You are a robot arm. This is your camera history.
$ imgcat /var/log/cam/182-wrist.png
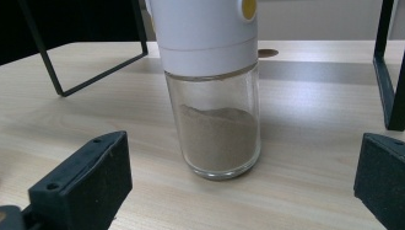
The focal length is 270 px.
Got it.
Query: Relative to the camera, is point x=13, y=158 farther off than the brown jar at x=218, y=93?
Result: Yes
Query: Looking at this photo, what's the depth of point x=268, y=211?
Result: 0.203 m
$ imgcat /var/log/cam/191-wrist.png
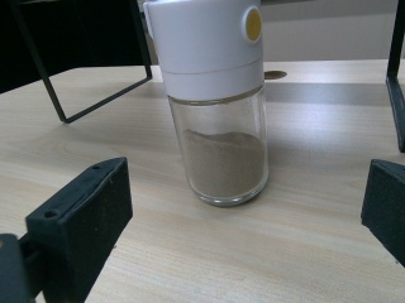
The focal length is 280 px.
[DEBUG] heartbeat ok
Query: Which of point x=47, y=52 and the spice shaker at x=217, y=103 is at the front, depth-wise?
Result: The spice shaker at x=217, y=103
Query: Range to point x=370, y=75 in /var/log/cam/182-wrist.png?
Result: 0.399 m
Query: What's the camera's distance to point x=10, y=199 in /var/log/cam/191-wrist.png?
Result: 0.293 m
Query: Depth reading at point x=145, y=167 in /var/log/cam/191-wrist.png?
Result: 0.313 m
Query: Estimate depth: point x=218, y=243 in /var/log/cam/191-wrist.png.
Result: 0.207 m
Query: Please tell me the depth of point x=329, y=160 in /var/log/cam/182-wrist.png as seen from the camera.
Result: 0.247 m
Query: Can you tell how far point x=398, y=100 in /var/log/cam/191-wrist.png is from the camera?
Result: 0.349 m
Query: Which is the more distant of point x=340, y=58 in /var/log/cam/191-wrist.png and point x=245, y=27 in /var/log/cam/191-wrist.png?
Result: Point x=340, y=58 in /var/log/cam/191-wrist.png
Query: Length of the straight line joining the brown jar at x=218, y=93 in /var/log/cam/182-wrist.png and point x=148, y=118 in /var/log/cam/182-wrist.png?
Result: 0.188 m
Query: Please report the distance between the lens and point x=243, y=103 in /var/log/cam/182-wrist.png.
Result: 0.205 m
